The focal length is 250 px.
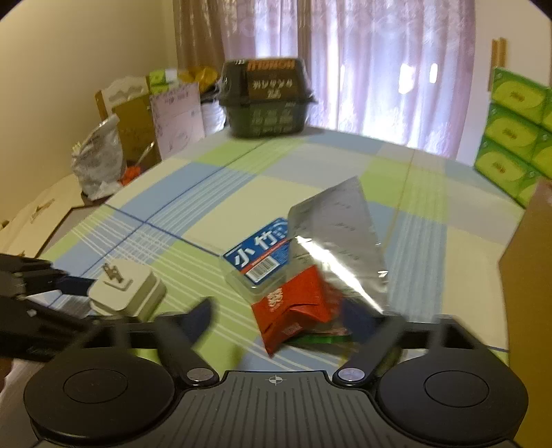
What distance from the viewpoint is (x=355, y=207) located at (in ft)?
0.77

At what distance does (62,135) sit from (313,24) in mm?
1546

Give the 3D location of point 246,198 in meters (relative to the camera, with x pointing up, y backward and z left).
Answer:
(0.054, -0.350, 0.038)

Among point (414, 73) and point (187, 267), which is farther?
point (414, 73)

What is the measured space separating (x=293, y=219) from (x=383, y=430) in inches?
8.59

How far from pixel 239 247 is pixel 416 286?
17.6 centimetres

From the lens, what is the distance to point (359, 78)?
1132mm

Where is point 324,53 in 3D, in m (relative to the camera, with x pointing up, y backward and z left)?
(0.972, -1.091, -0.260)

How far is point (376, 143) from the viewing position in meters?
0.51

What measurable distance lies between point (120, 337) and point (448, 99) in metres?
1.46

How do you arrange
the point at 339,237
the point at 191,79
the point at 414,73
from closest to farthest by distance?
the point at 339,237 → the point at 414,73 → the point at 191,79

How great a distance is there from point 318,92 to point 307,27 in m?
0.39

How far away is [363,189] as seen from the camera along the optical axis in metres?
0.36

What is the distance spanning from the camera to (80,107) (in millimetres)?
1092

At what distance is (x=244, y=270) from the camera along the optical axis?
0.21 m

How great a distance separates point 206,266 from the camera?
0.26 meters

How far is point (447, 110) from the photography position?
972mm

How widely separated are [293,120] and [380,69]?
962mm

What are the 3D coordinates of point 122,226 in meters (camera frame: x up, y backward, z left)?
(0.016, -0.314, 0.210)

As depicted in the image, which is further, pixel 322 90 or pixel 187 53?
pixel 187 53

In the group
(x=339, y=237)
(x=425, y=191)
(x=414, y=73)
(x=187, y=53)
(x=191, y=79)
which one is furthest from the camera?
(x=187, y=53)

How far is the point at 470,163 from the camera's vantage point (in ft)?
2.97
